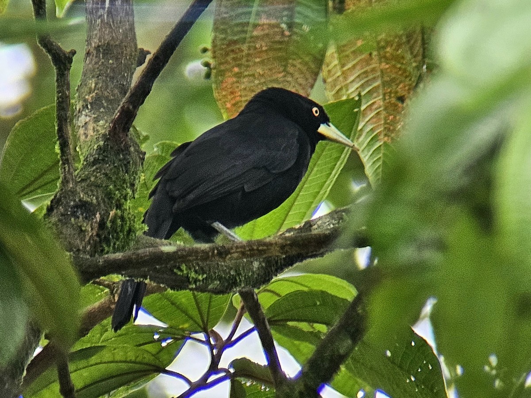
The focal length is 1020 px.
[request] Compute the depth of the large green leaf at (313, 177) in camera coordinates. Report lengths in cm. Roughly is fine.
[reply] approximately 75 cm
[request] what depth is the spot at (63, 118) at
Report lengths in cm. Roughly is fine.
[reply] approximately 56 cm
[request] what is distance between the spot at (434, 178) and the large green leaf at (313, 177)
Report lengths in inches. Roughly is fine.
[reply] approximately 16 in
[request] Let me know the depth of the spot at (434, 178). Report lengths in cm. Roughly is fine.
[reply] approximately 35 cm
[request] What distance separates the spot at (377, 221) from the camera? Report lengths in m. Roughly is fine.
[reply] approximately 0.36 m
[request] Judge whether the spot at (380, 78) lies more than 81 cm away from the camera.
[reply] no
